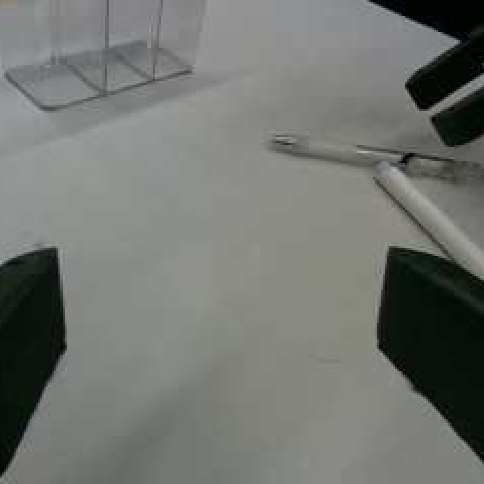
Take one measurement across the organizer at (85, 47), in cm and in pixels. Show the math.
Real size ≈ 13.3 cm
Opposite edges: (1, 54), (194, 54)
Size in the image = 194 - 1 = 193 px
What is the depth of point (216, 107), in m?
0.303
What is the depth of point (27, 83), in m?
0.269
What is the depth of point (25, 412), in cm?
7.6
